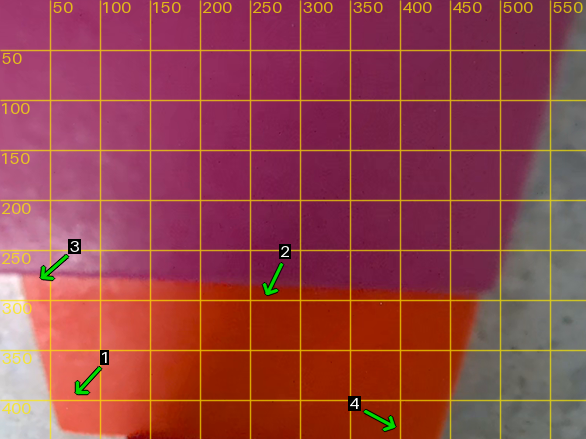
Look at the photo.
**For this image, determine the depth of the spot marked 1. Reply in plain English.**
Around 6.9 cm.

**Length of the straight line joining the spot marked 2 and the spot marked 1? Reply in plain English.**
Approximately 3.1 cm.

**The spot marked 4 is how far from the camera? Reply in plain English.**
It's roughly 7.3 cm from the lens.

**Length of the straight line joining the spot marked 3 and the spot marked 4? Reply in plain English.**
They're about 5.1 cm apart.

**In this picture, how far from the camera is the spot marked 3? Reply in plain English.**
Maybe 6.1 cm.

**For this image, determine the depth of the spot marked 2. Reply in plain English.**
It's about 6.4 cm away.

